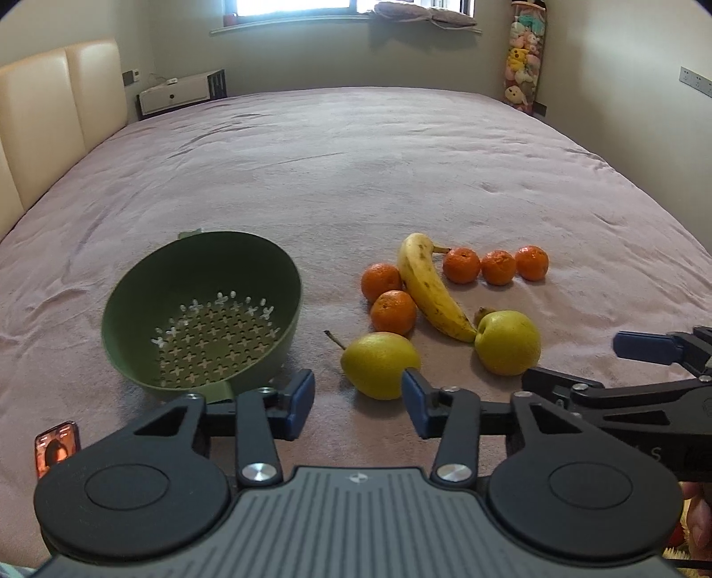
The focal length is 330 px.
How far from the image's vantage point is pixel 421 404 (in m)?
0.109

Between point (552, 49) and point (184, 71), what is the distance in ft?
8.542

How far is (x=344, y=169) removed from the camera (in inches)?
24.90

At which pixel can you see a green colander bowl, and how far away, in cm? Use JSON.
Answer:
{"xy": [134, 307], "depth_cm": 28.6}

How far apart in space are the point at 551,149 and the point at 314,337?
0.973 m

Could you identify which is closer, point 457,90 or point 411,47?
point 411,47

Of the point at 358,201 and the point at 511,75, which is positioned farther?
the point at 511,75

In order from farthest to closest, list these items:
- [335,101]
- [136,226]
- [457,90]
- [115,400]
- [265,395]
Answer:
[457,90], [335,101], [136,226], [115,400], [265,395]

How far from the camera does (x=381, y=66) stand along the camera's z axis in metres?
1.894

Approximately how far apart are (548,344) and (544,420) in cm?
28.9

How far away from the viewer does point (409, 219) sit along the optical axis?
49.4 cm

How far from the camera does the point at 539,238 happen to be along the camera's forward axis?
0.465 meters

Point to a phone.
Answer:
(58, 447)

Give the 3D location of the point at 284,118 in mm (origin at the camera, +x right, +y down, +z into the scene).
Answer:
(-241, -579, 945)

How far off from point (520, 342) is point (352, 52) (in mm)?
2295

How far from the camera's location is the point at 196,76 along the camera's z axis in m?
1.507

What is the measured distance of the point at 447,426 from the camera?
83mm

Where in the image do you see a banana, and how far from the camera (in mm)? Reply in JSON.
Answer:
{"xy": [430, 289], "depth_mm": 330}

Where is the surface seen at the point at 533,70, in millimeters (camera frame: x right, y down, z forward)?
(1284, -1670, 1751)

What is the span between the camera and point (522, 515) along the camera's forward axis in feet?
0.147
